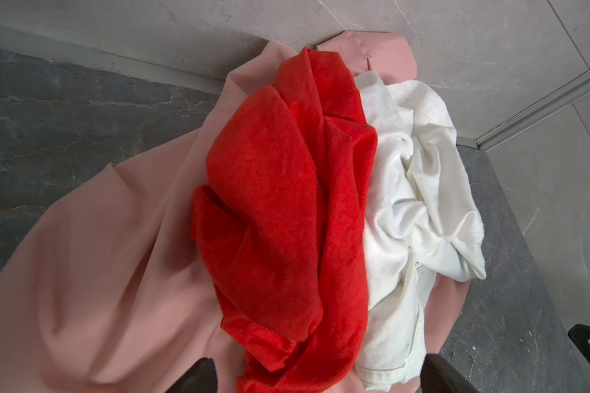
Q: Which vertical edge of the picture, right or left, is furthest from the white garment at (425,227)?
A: left
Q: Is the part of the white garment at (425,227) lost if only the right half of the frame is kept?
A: no
